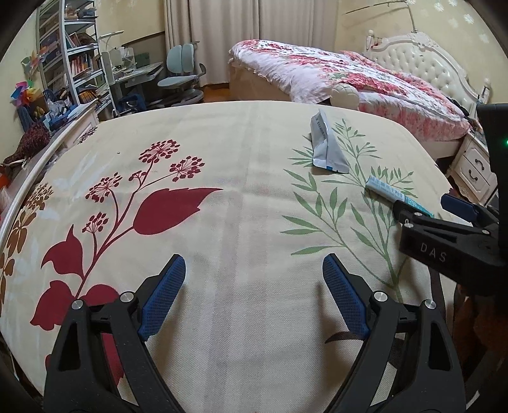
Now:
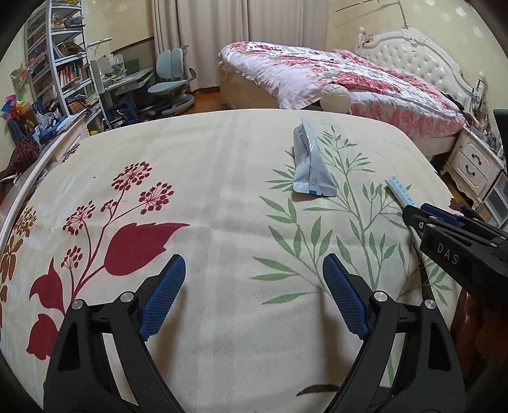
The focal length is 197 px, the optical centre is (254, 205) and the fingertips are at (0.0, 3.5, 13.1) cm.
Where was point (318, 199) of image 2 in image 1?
[334, 174]
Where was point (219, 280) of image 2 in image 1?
[251, 233]
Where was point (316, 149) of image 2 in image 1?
[332, 134]
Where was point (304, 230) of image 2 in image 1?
[323, 197]
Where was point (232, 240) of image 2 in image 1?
[262, 201]
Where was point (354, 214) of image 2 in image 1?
[364, 188]
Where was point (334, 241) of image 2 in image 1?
[349, 207]
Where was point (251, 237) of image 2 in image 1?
[279, 200]
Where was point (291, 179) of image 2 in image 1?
[310, 158]
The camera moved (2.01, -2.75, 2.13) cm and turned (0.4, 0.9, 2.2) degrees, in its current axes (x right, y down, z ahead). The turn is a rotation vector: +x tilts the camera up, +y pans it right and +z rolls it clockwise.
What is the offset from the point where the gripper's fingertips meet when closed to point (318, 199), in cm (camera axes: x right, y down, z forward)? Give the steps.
In image 1: (334, 174)
Lens distortion: too large to triangulate
Estimated depth ~ 16.9 cm
Right of the camera ~ 5.7 cm
Down from the camera ~ -0.5 cm
Offset = (right, down, depth) - fingertips = (5.7, -0.5, 16.9) - (0.0, 3.5, 13.1) = (5.7, -4.0, 3.8) cm
Would closing now pinch that exact spot? no
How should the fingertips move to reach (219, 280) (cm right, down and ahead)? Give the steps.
In image 1: (251, 233)
Lens distortion: too large to triangulate
Estimated depth ~ 12.3 cm
Right of the camera ~ -2.4 cm
Down from the camera ~ 5.0 cm
Offset = (right, down, depth) - fingertips = (-2.4, 5.0, 12.3) - (0.0, 3.5, 13.1) = (-2.4, 1.5, -0.8) cm
Would closing now pinch that exact spot? maybe
